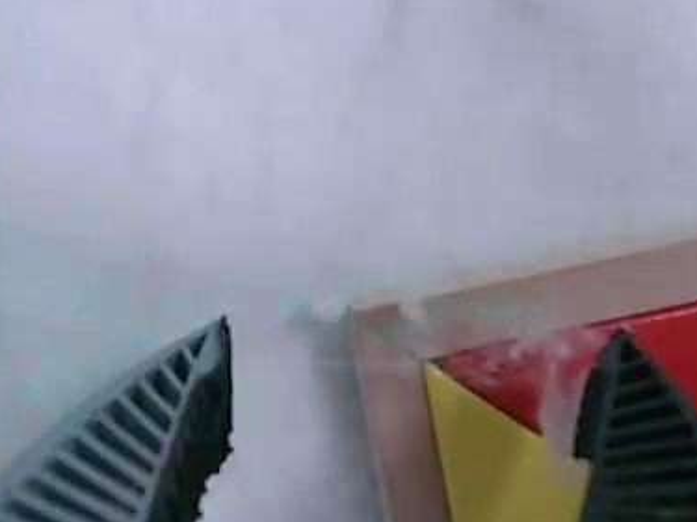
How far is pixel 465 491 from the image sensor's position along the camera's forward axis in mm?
135

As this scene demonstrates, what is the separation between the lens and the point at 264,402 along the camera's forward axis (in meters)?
0.136

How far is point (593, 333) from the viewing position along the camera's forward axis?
13.5 centimetres

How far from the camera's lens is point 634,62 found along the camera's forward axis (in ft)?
0.463

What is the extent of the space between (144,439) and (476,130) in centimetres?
7.2

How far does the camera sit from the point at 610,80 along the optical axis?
0.462ft

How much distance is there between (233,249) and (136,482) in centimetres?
4.7

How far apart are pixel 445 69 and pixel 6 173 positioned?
0.234ft

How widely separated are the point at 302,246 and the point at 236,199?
0.51 inches

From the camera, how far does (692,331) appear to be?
13.8 cm

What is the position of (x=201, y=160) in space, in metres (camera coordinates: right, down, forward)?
(-0.023, -0.016, 0.130)

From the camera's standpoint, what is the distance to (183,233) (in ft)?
0.430

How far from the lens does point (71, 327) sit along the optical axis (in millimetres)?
130

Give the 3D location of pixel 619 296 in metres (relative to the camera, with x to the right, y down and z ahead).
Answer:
(0.042, 0.005, 0.135)

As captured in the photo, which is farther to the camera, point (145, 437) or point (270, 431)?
point (270, 431)

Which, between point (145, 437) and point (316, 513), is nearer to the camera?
point (145, 437)

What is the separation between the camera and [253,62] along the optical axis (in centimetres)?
13.0

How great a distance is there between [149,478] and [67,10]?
0.238 ft

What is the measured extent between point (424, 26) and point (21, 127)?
66 millimetres

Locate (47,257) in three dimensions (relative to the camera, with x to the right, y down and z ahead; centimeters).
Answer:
(-4.7, 0.0, 12.8)

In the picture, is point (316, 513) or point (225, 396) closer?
point (225, 396)
